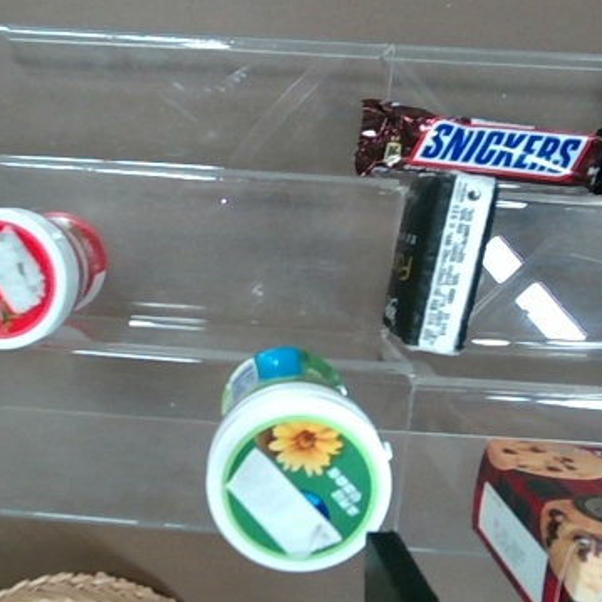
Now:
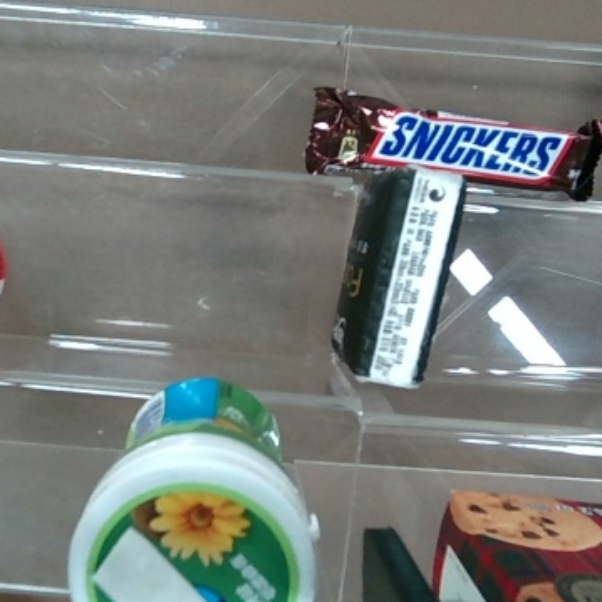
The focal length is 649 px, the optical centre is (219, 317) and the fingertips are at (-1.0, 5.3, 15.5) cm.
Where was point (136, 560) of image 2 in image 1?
[259, 472]
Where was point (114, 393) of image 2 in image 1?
[210, 361]
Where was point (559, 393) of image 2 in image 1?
[581, 361]
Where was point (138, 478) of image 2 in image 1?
[259, 413]
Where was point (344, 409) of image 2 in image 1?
[397, 373]
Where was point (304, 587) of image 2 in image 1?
[381, 494]
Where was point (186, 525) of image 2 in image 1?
[295, 446]
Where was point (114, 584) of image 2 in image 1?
[243, 490]
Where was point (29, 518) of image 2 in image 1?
[141, 464]
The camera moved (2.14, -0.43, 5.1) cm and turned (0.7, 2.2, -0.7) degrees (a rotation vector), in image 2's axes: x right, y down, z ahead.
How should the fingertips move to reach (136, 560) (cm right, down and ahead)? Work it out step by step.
In image 1: (259, 472)
Lens distortion: small
With the camera's turn undone = (259, 472) rotated by (-0.7, -2.2, 0.7) degrees = (232, 480)
Shift in x = 232 − 136 = 96 px
Pixels from centre = 232 − 219 = 13 px
Depth = (focal length × move right − pixels from centre × move ahead) ÷ shift = (649 × 2.14 − 13 × 5.1) ÷ 96 = (1388.86 − 66.3) ÷ 96 = 1322.56 ÷ 96 = 13.8 cm
Right of the camera = (x − centre x) × depth ÷ focal length = (136 − 219) × 13.8 ÷ 649 = -1.8 cm
Down from the camera = (y − centre y) × depth ÷ focal length = (560 − 317) × 13.8 ÷ 649 = 5.2 cm
Offset = (right, down, depth) − fingertips = (-1.8, 5.2, 13.8) − (-1.0, 5.3, 15.5) = (-0.8, -0.1, -1.7) cm
Would closing now pinch that exact spot? yes
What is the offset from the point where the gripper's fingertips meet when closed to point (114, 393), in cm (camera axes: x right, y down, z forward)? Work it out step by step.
In image 1: (210, 361)
Lens distortion: small
With the camera's turn undone = (210, 361) rotated by (-0.7, -2.2, 0.7) degrees = (184, 369)
Shift in x = 184 − 114 = 70 px
Pixels from centre = 184 − 219 = -35 px
Depth = (focal length × move right − pixels from centre × move ahead) ÷ shift = (649 × 2.14 − (-35) × 5.1) ÷ 70 = (1388.86 − (-178.5)) ÷ 70 = 1567.36 ÷ 70 = 22.4 cm
Right of the camera = (x − centre x) × depth ÷ focal length = (114 − 219) × 22.4 ÷ 649 = -3.6 cm
Down from the camera = (y − centre y) × depth ÷ focal length = (393 − 317) × 22.4 ÷ 649 = 2.6 cm
Offset = (right, down, depth) − fingertips = (-3.6, 2.6, 22.4) − (-1.0, 5.3, 15.5) = (-2.6, -2.7, 6.9) cm
Would closing now pinch that exact spot? no
